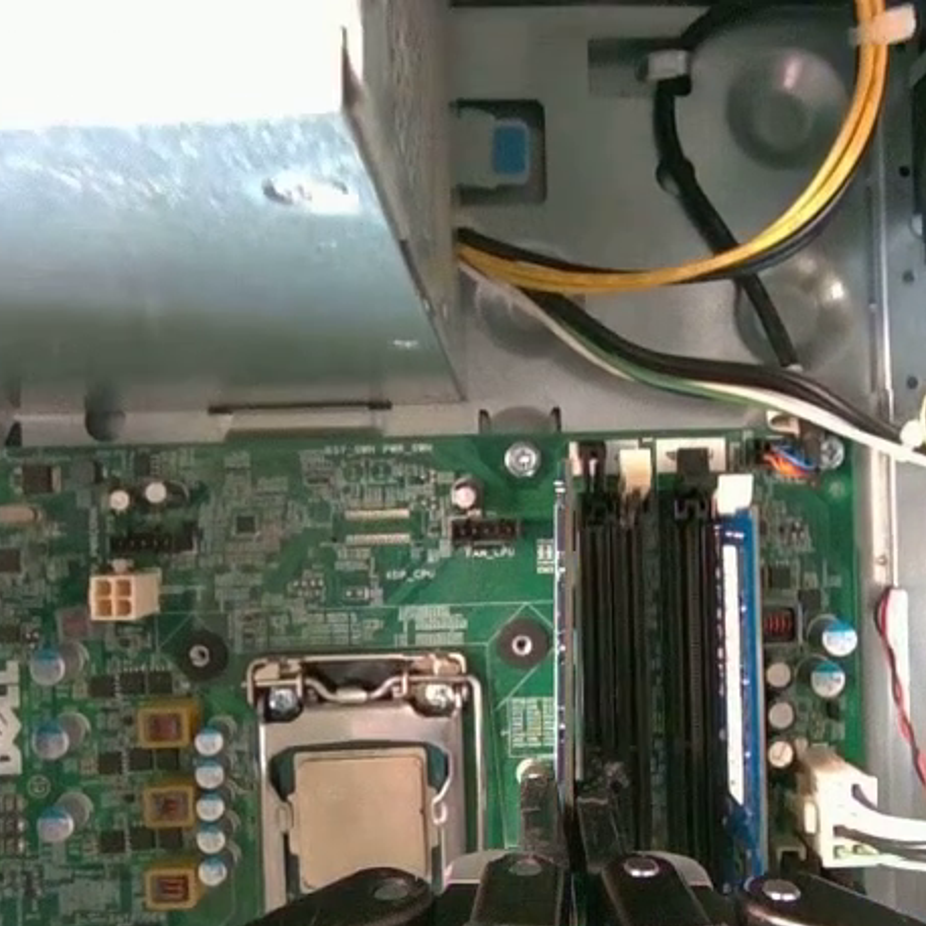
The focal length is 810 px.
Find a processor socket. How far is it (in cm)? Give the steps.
Pixel: (361, 801)
Opposite edges: (290, 823), (431, 814)
Size in pixels = sqrt((431 - 290)^2 + (823 - 814)^2) = 141 px
Real size: about 3.2 cm
Distance from the camera = focal length * real size / size in pixels = 810 * 3.2 / 141 = 18.4 cm
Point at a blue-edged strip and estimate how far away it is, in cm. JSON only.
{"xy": [738, 671], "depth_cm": 16.6}
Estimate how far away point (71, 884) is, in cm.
18.6
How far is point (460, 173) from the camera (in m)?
0.197
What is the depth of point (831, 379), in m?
0.202
